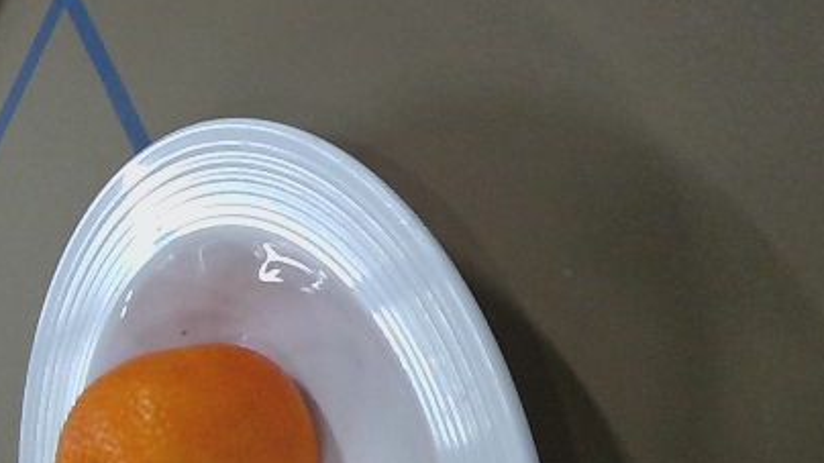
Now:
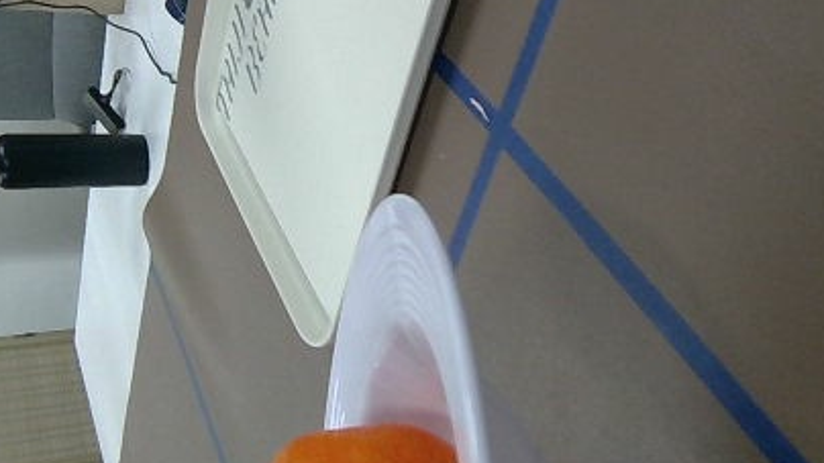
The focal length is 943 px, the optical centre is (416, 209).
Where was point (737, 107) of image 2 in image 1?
[236, 2]
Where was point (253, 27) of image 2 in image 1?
out of view
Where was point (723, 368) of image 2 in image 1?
hidden
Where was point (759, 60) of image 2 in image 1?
out of view
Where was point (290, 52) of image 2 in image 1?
out of view
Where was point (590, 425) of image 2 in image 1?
hidden
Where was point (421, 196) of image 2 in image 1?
out of view
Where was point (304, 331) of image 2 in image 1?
out of view
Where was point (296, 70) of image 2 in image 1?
out of view
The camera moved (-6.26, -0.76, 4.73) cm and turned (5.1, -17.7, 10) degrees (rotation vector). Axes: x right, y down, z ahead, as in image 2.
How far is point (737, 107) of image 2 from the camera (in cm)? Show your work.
Same point in image 1: (236, 2)
Lens distortion: small
Corrected for the turn = (236, 2) rotated by (-5.1, 17.7, -10) degrees = (504, 99)
Shift in x = 504 − 737 = -233 px
Pixels from centre = 504 − 416 = 88 px
Depth = (focal length × move right − pixels from centre × move ahead) / shift = (943 × (-6.26) − 88 × 4.73) / (-233) = (-5903.18 − 416.24) / (-233) = -6319.42 / (-233) = 27.1 cm
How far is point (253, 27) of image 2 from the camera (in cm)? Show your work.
Same point in image 1: out of view, so can't triangulate
Depth by eye ≈ 59.8 cm
